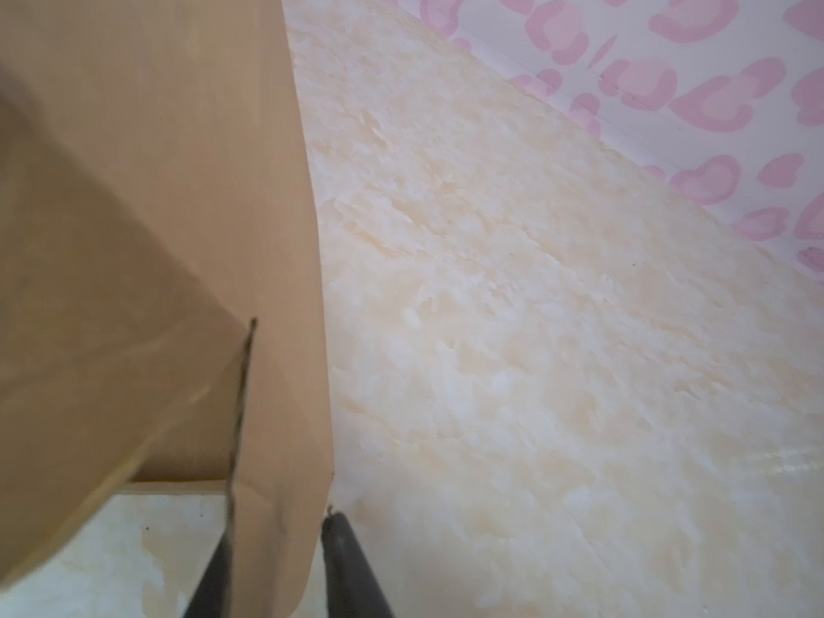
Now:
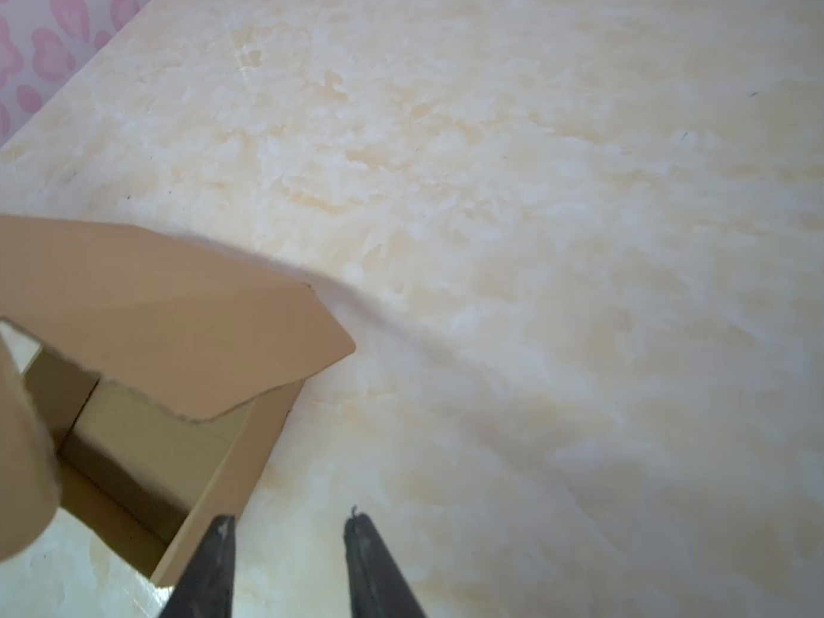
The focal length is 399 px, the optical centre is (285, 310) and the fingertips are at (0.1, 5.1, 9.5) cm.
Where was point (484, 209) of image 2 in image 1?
[503, 291]
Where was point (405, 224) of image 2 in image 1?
[448, 286]
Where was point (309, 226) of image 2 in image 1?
[366, 261]
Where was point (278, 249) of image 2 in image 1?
[338, 275]
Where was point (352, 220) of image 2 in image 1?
[405, 268]
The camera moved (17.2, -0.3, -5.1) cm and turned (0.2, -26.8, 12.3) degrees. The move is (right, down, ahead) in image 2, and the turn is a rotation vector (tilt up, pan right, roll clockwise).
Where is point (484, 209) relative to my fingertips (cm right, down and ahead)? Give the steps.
Match in image 1: (503, 291)
Lens distortion: small
Without the rotation = (503, 291) rotated by (-0.2, 26.8, -12.3) degrees = (845, 184)
Disparity in x = 845 - 484 = 361 px
Pixels from centre = 845 - 285 = 560 px
Depth = (focal length · move right - pixels from centre · move ahead) / disparity = (399 · 17.2 - 560 · (-5.1)) / 361 = (6862.8 - (-2856)) / 361 = 9718.8 / 361 = 26.9 cm
Right of the camera ≈ 13.4 cm
Down from the camera ≈ -6.4 cm
Offset = (right, down, depth) - fingertips = (13.4, -6.4, 26.9) - (0.1, 5.1, 9.5) = (13.3, -11.5, 17.4) cm
Between the fingers? no
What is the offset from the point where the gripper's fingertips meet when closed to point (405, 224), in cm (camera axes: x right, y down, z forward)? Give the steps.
Match in image 1: (448, 286)
Lens distortion: small
Without the rotation = (448, 286) rotated by (-0.2, 26.8, -12.3) degrees = (727, 204)
Disparity in x = 727 - 405 = 322 px
Pixels from centre = 727 - 285 = 442 px
Depth = (focal length · move right - pixels from centre · move ahead) / disparity = (399 · 17.2 - 442 · (-5.1)) / 322 = (6862.8 - (-2254.2)) / 322 = 9117 / 322 = 28.3 cm
Right of the camera ≈ 8.5 cm
Down from the camera ≈ -5.7 cm
Offset = (right, down, depth) - fingertips = (8.5, -5.7, 28.3) - (0.1, 5.1, 9.5) = (8.4, -10.8, 18.8) cm
Between the fingers? no
